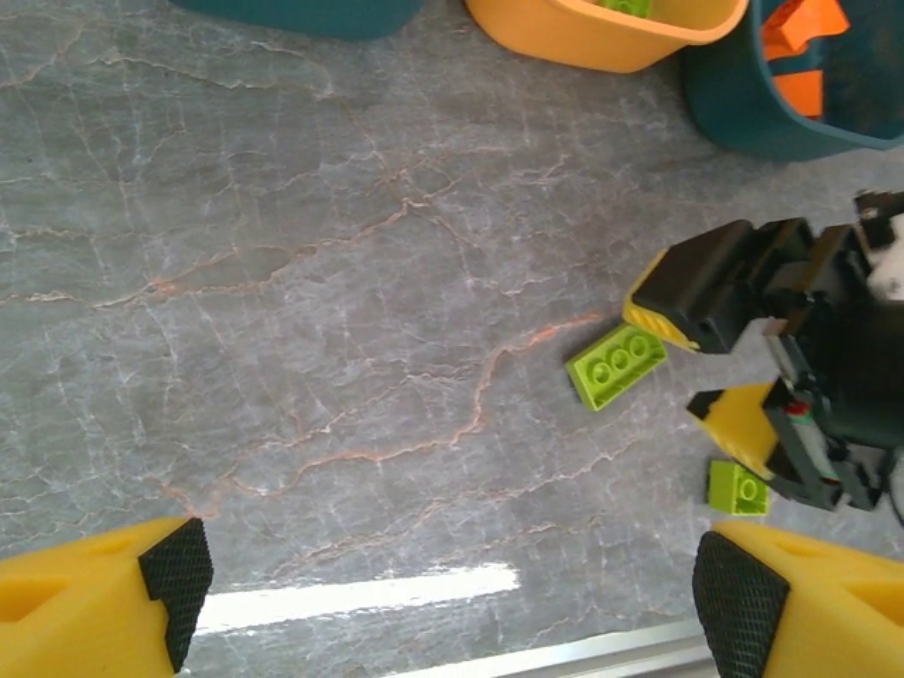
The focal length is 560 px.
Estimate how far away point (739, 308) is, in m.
0.220
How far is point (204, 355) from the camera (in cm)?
24.8
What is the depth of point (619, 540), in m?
0.336
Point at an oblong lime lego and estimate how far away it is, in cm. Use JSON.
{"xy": [616, 365], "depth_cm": 33.1}
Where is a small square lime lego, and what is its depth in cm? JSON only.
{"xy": [739, 488], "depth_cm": 35.1}
